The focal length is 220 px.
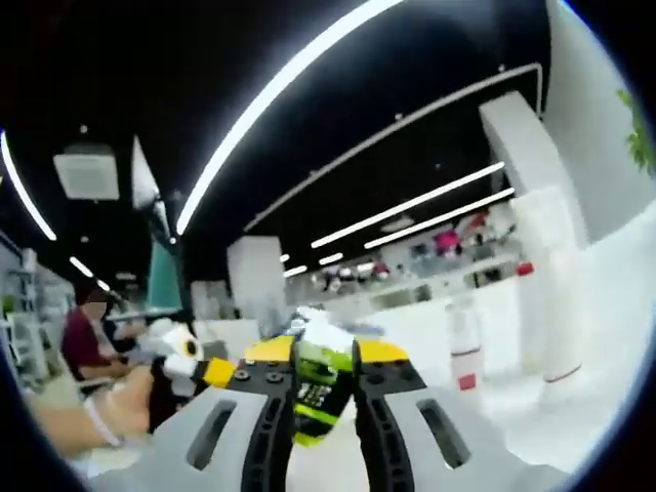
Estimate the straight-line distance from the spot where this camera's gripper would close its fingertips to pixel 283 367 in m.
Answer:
0.057

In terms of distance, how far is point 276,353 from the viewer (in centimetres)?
8.9

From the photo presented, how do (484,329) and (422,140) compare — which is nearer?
(484,329)

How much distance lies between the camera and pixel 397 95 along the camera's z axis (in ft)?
6.663

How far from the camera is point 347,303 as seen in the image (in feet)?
9.558

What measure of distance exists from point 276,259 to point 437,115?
13.656 feet

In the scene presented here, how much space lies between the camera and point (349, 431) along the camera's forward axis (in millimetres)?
173

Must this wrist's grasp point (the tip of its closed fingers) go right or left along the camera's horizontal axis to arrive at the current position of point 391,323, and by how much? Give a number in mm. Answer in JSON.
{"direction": "right", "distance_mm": 224}

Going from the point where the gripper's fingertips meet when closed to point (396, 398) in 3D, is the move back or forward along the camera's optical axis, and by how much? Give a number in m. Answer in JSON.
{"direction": "back", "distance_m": 0.070}

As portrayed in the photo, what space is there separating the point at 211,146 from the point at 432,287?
10.394 ft

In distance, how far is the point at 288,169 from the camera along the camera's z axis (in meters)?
3.299

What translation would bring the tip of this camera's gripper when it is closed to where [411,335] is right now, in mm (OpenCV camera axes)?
(208, 177, 368)

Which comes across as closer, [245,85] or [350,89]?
[245,85]

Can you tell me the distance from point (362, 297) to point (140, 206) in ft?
8.846

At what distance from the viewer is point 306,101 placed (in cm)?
210.6

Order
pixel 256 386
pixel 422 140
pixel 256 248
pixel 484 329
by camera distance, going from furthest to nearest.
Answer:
pixel 256 248 → pixel 422 140 → pixel 484 329 → pixel 256 386

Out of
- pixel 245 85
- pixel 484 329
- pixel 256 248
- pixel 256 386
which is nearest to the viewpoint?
pixel 256 386

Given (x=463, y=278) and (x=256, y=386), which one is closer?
(x=256, y=386)

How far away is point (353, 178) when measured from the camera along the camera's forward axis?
3754 mm

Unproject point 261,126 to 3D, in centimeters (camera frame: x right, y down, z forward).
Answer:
(-80.6, -149.1, 235.8)

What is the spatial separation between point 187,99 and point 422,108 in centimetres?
269.7

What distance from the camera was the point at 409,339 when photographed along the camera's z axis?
0.469 metres

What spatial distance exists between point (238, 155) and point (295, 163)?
89.8cm

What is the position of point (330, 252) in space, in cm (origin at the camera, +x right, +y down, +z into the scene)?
(11.7, 19.4, 586.0)

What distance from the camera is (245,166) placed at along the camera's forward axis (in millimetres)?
3049

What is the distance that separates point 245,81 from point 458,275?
2.998 meters

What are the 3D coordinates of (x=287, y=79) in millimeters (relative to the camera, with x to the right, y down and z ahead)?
(-316, -1358, 1382)
